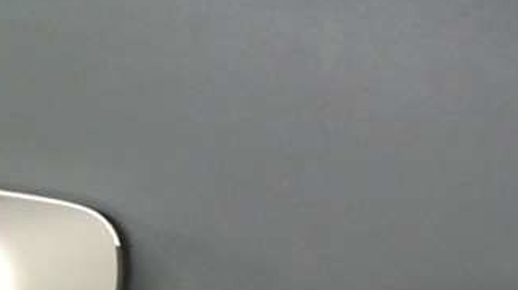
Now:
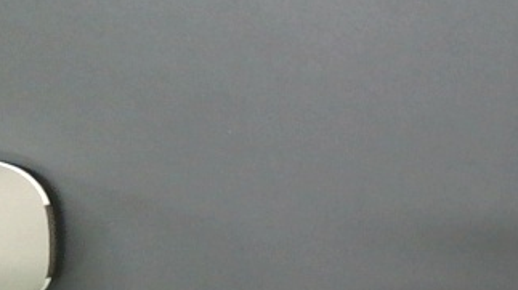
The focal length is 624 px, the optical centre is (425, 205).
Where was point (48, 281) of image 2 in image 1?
out of view
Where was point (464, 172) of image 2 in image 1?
[499, 226]
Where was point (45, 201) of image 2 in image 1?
[116, 242]
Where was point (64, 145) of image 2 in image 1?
[136, 192]
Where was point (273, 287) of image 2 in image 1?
out of view
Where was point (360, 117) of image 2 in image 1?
[403, 173]
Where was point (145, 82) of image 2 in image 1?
[211, 137]
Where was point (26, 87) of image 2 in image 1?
[107, 139]
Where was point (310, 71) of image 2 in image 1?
[359, 130]
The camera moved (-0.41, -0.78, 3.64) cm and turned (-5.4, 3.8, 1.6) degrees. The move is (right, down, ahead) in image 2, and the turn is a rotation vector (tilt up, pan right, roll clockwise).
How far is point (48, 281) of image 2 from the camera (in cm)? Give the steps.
Same point in image 1: out of view, so can't triangulate
Depth ≈ 56.8 cm
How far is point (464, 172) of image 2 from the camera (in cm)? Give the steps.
Same point in image 1: (499, 226)
Lens distortion: small
Corrected for the turn = (499, 226) rotated by (5.4, -3.8, -1.6) degrees = (457, 166)
Shift in x = 457 − 464 = -7 px, too small to triangulate
Depth ≈ 55.9 cm
